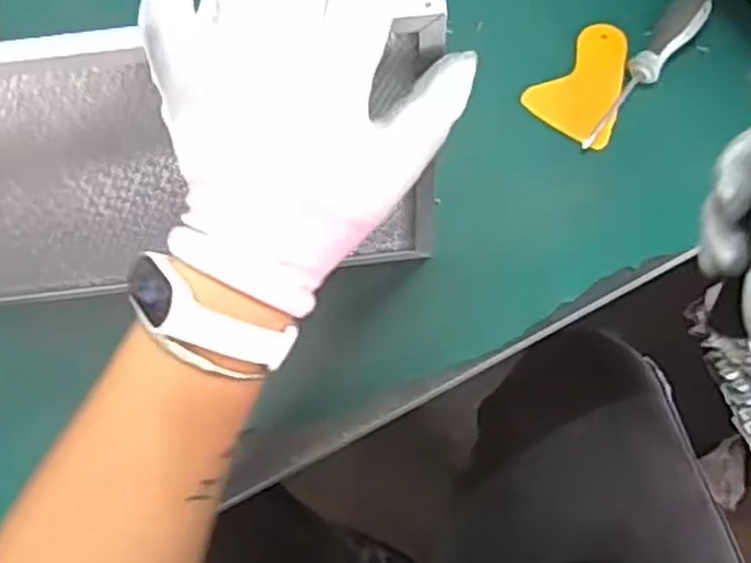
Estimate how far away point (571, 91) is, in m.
0.596
